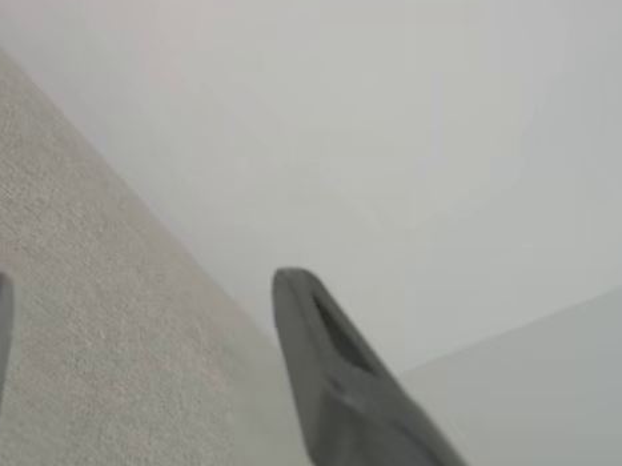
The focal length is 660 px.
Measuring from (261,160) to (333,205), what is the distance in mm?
94

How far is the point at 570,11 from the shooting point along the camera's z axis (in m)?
0.59

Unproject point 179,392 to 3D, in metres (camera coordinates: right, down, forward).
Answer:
(-0.069, 0.084, 0.341)

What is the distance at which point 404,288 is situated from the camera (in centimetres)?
77.7

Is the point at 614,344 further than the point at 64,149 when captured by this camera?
Yes

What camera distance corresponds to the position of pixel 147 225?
1.333 feet

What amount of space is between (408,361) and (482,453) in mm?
299

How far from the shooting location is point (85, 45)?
518 mm

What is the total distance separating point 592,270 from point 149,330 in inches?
23.77

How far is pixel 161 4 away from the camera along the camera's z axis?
50.9cm

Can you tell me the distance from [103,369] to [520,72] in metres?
0.47

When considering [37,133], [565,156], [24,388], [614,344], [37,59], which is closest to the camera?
[24,388]

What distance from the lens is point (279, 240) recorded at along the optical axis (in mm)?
699

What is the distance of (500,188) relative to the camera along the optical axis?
703 millimetres

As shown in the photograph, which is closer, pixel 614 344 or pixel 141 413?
pixel 141 413

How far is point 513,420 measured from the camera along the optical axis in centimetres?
102.0

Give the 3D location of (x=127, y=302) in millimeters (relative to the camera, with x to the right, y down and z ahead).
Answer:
(-95, 37, 335)

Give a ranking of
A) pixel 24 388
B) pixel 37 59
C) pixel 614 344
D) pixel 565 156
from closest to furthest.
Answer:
pixel 24 388, pixel 37 59, pixel 565 156, pixel 614 344

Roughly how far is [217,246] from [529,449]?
63.4 centimetres

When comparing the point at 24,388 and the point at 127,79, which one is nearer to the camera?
the point at 24,388

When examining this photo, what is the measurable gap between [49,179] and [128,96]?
0.828 ft

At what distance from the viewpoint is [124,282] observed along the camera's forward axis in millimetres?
342

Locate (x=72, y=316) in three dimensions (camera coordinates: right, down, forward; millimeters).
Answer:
(-106, 39, 283)
